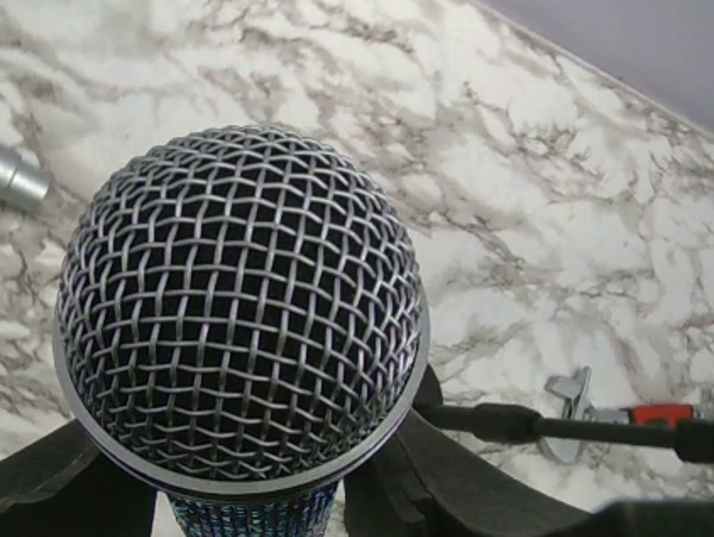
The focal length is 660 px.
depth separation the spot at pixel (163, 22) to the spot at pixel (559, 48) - 24.8 centimetres
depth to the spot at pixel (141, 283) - 8.0 centimetres
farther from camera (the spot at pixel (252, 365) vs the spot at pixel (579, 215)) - The spot at pixel (579, 215)
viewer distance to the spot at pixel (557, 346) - 64.1 centimetres
